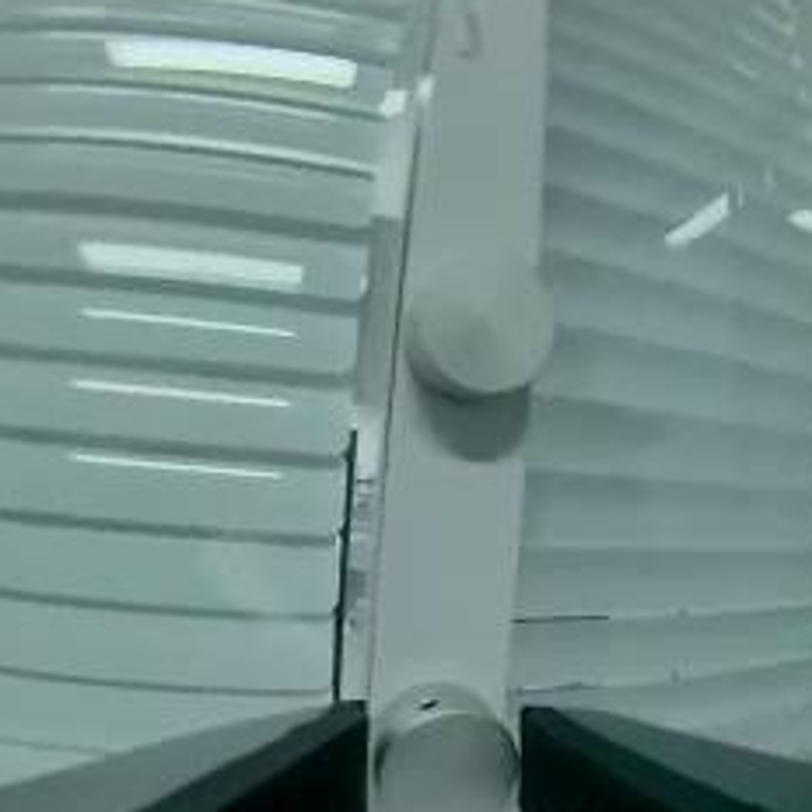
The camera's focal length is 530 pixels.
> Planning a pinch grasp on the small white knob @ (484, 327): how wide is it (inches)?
1.2 inches
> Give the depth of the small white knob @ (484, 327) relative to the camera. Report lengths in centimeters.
10.7 centimeters
